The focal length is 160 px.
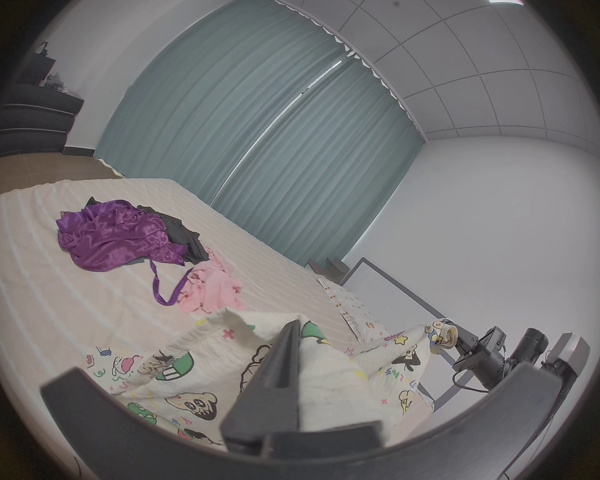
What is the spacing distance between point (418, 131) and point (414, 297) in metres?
2.332

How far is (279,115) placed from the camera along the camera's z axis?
1.351m

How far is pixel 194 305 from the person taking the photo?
1.182ft

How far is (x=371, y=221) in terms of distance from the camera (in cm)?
198.9

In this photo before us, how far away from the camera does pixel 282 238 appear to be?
5.821ft

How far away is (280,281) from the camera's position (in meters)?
0.924

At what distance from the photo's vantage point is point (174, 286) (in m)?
0.373

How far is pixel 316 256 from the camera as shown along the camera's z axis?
196.9 centimetres

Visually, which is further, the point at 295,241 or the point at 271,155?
the point at 295,241

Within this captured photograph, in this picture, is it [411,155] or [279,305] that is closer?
[279,305]

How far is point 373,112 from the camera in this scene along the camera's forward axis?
153.8 cm

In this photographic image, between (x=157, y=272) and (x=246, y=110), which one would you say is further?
(x=246, y=110)

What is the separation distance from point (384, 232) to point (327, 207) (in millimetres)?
718

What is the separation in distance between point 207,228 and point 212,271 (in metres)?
0.510

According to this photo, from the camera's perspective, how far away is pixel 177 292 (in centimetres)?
34.8

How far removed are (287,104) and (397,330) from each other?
87.98 inches

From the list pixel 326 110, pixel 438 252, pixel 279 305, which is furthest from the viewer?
pixel 326 110

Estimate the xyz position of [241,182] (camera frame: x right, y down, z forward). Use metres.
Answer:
(-0.566, -0.557, 1.485)

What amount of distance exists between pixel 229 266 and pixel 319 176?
137.1 cm

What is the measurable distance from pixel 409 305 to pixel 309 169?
1.550 metres

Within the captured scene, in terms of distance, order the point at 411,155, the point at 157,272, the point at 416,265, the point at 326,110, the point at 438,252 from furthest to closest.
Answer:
1. the point at 411,155
2. the point at 326,110
3. the point at 416,265
4. the point at 438,252
5. the point at 157,272

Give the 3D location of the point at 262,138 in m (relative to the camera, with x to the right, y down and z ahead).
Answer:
(-0.351, -0.985, 1.393)

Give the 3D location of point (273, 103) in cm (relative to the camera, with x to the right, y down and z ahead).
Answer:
(-25.2, -134.4, 129.3)
